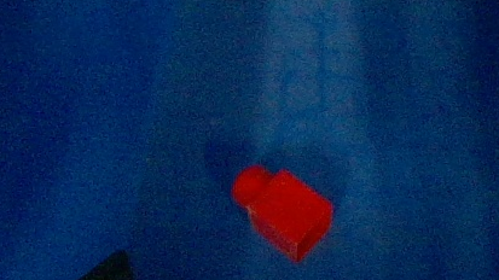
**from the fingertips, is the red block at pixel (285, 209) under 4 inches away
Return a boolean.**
False

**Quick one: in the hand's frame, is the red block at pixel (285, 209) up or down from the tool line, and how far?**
3.4 inches down

